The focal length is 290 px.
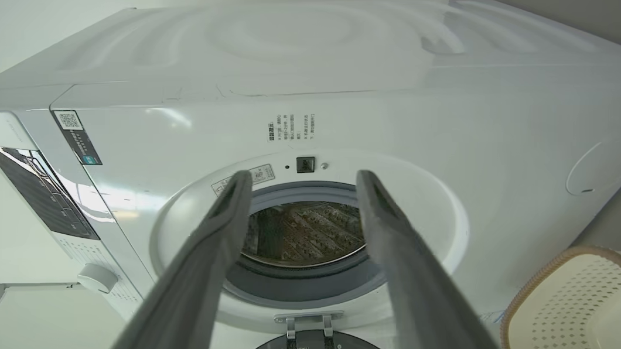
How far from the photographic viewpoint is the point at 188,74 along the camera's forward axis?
307mm

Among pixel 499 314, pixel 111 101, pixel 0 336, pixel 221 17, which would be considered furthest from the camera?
pixel 0 336

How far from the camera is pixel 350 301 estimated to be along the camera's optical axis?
58.9cm

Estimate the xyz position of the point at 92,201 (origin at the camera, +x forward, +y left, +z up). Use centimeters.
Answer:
(33.1, 26.0, -3.3)

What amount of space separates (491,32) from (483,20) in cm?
8.5

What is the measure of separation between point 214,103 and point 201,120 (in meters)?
0.022

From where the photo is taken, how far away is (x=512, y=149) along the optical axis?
1.095ft

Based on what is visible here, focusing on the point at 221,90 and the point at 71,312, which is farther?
the point at 71,312

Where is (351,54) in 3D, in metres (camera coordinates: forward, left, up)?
(0.352, -0.050, 0.148)

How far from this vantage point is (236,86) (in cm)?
27.9

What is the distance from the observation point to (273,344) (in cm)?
57.7

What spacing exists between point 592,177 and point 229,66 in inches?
19.33

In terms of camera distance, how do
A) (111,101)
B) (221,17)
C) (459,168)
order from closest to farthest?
(111,101) → (459,168) → (221,17)

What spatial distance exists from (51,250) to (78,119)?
130.0 cm

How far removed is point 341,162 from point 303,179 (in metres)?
0.051

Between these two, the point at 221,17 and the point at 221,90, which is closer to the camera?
the point at 221,90

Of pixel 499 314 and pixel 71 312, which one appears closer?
pixel 499 314

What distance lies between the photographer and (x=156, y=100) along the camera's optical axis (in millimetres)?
260

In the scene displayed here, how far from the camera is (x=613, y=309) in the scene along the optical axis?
0.446 metres

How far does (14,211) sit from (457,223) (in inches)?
56.40

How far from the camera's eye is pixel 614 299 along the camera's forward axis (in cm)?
43.8

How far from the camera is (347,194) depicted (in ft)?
1.253

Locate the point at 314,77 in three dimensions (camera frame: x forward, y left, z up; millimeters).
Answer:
(296, -4, 101)
